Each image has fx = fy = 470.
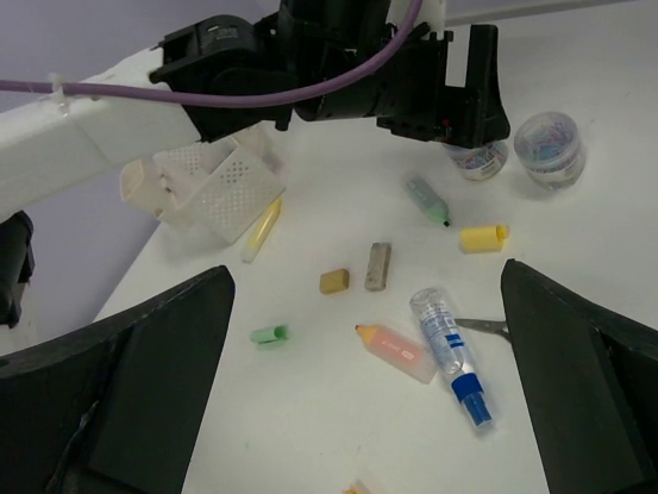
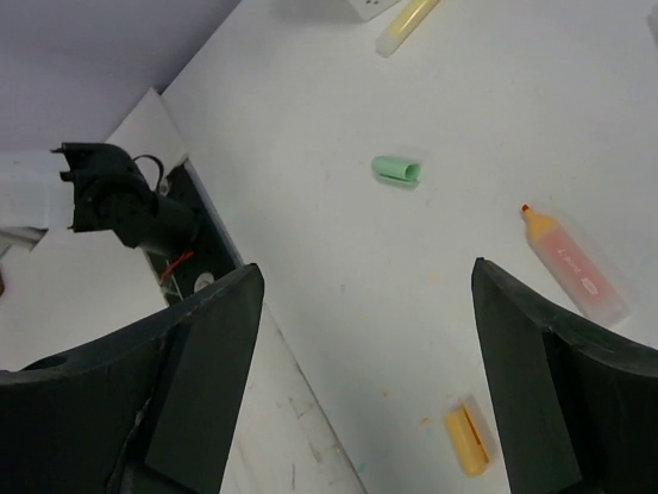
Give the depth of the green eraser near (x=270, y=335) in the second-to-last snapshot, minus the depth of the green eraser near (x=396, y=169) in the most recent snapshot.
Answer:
120 mm
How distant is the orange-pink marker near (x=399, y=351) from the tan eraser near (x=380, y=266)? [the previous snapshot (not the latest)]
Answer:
102 mm
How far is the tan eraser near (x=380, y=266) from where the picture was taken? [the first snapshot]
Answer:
513 mm
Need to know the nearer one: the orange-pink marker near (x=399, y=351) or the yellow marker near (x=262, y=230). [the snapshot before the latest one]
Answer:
The orange-pink marker
